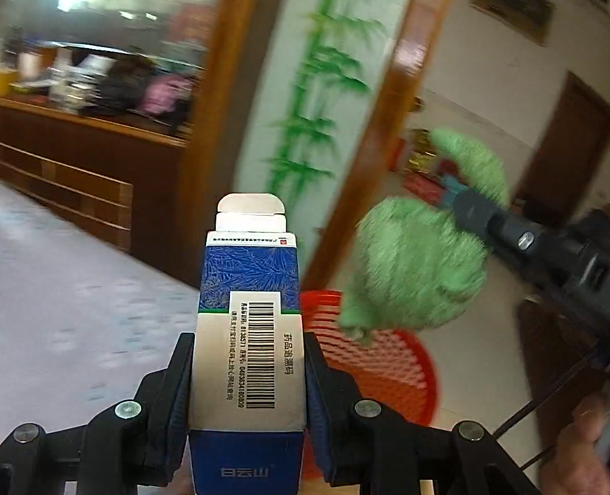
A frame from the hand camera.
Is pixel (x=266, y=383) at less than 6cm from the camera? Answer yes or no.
No.
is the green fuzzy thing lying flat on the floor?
No, it's held up in the air.
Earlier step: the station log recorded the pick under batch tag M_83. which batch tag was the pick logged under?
M_83
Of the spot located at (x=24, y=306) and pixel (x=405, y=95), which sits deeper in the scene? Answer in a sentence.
From the camera's viewpoint, the farther of the spot located at (x=24, y=306) and pixel (x=405, y=95) is pixel (x=405, y=95).
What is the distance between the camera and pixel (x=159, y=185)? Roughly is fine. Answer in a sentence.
In this image, the depth of pixel (x=159, y=185) is roughly 58cm.
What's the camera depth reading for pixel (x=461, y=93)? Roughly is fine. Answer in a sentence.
Seen from the camera, pixel (x=461, y=93) lies at a depth of 336cm.
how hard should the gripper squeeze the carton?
Gently, so the cardboard doesn't crush.
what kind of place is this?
It looks like a room in a home, with wood-framed partitions and a cloth-covered surface on the left.
